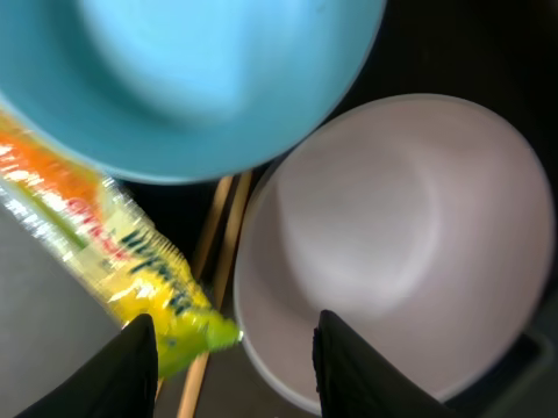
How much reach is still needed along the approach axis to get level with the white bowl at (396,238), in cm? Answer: 8.4
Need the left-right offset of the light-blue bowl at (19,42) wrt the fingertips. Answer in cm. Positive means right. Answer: -6.3
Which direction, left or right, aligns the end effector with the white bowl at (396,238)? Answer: right
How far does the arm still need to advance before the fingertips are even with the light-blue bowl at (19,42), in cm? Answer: 5.1
